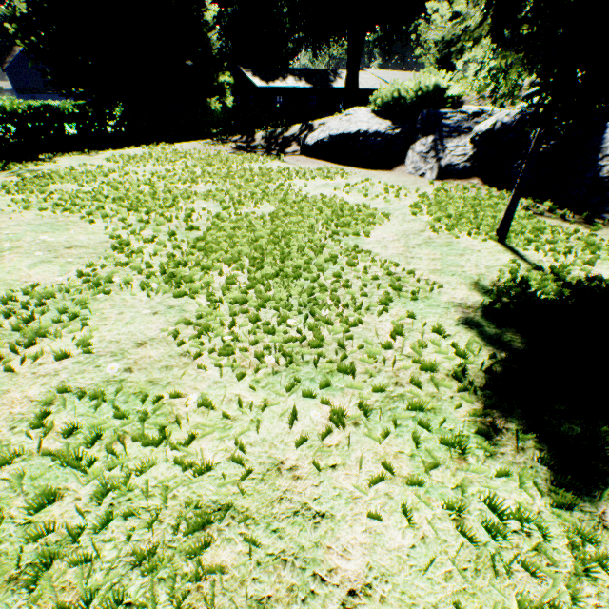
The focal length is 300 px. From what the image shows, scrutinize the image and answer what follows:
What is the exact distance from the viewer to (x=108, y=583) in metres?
1.22

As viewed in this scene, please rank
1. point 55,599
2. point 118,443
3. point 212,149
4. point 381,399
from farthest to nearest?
point 212,149 > point 381,399 > point 118,443 > point 55,599

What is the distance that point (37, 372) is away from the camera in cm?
216

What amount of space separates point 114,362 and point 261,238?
2.48 metres

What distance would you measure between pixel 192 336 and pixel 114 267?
1.79m

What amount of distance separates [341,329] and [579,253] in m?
3.66

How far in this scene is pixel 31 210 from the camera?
17.0ft

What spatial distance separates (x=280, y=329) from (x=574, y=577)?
207 centimetres

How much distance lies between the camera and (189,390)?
6.81 ft

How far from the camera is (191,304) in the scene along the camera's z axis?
2.95 metres

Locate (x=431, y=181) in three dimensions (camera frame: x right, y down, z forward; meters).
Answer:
(2.94, -2.85, 7.05)

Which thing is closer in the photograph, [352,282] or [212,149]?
[352,282]

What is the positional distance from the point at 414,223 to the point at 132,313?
418 cm

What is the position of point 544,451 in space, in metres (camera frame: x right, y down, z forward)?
(1.37, 0.84, 1.74)

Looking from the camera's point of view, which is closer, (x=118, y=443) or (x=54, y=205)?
(x=118, y=443)

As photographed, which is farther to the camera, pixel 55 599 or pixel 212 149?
pixel 212 149

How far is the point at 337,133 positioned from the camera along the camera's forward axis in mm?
9336

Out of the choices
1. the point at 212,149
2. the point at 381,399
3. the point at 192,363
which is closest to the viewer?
the point at 381,399

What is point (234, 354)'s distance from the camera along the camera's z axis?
238cm

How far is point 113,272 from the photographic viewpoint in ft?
11.3

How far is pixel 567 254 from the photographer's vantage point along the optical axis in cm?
393

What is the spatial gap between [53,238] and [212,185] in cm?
360

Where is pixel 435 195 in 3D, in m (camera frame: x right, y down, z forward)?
(2.63, -2.19, 6.12)
